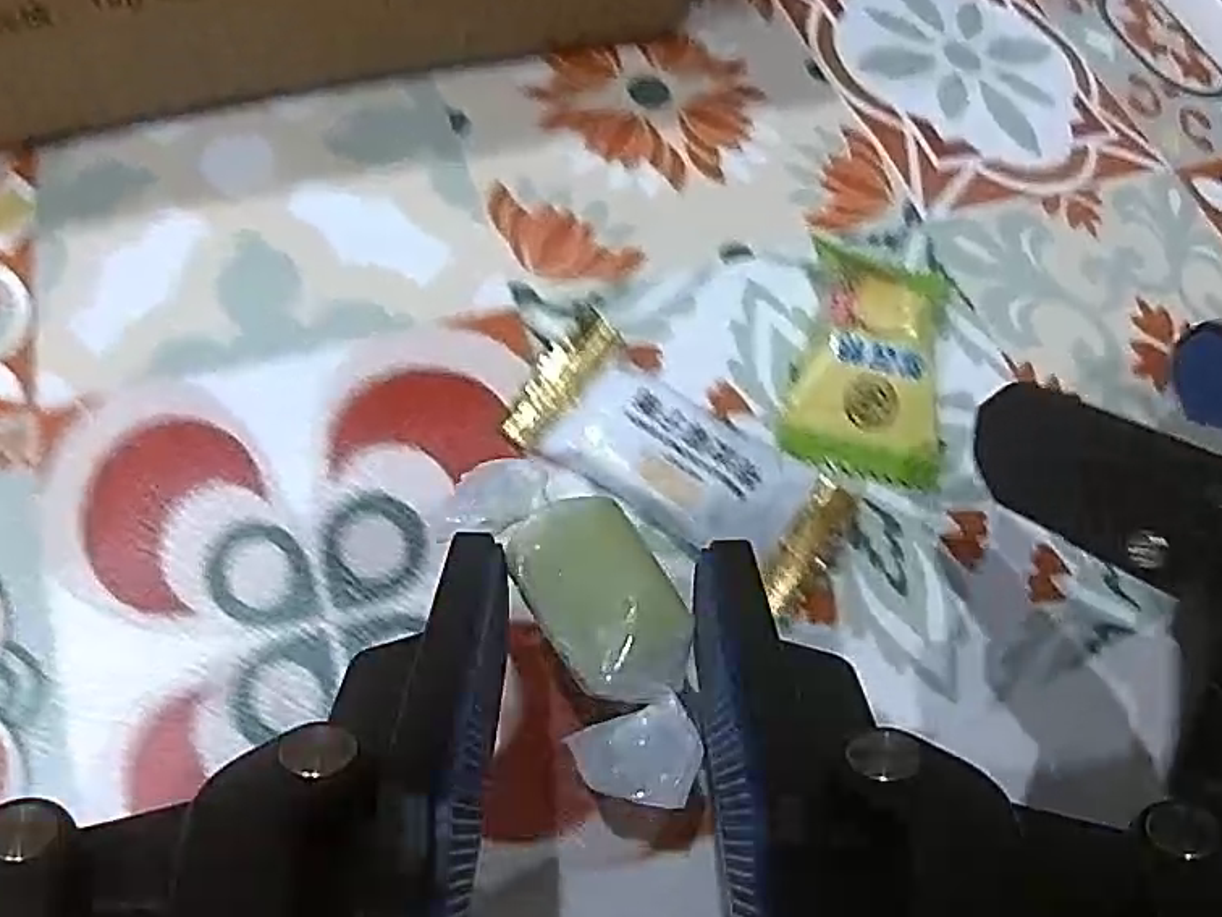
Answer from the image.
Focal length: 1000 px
[INFO] the pale green candy grip opening: 18 millimeters.
[INFO] closer to viewer the pale green candy vs the green-yellow packet: The pale green candy.
